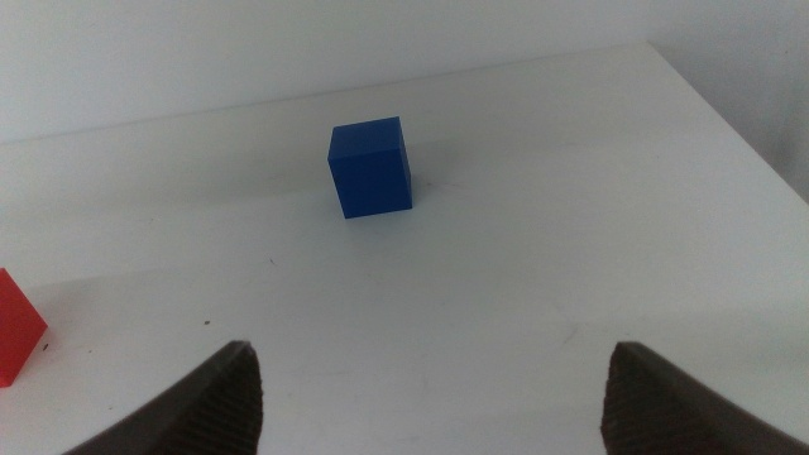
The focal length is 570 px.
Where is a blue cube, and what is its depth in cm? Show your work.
Location: (373, 167)
Endpoints: (361, 123), (376, 214)
Span in the image = sqrt((376 - 361)^2 + (214 - 123)^2) = 92 px
Real span ≈ 7.0 cm
Depth = focal length * real span / span in the image = 570 * 7.0 / 92 = 43.4 cm
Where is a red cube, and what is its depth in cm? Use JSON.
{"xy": [15, 330], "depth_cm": 34.9}
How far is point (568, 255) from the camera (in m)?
0.347
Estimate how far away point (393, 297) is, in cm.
34.5
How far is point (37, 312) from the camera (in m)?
0.370
